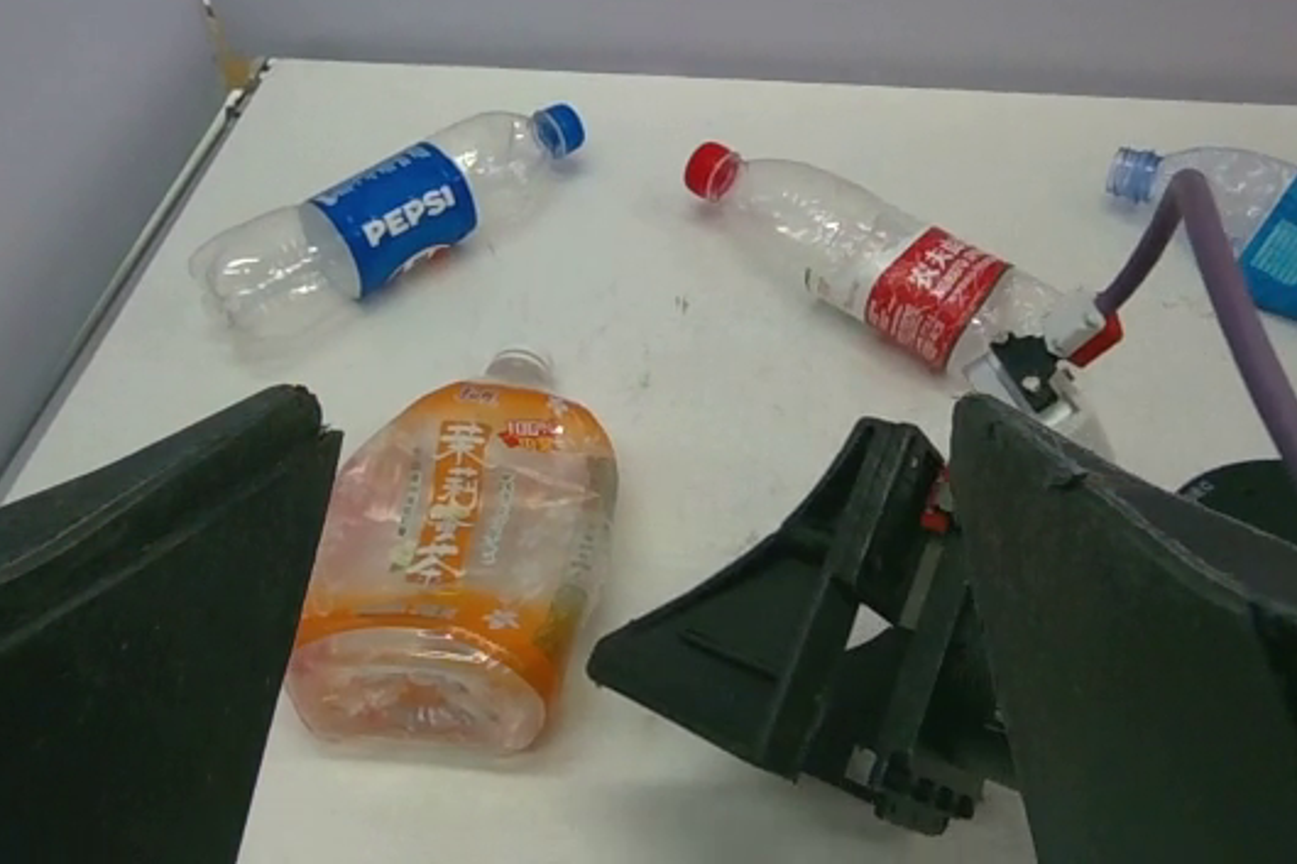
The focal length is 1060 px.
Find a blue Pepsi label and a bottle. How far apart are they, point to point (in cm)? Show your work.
Blue Pepsi label: at (397, 209), depth ≈ 55.4 cm
Bottle: at (463, 556), depth ≈ 41.0 cm
Difference in the image plane ≈ 15.8 cm
Depth difference = 55.4 - 41.0 = 14.4 cm
Total distance = sqrt(difference in the image plane^2 + depth difference^2) = sqrt(15.8^2 + 14.4^2) = 21.4 cm
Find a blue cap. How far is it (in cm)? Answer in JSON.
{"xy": [556, 123], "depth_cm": 63.4}
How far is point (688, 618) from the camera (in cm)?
32.0
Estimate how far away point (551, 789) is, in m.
0.39
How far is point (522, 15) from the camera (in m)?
0.73
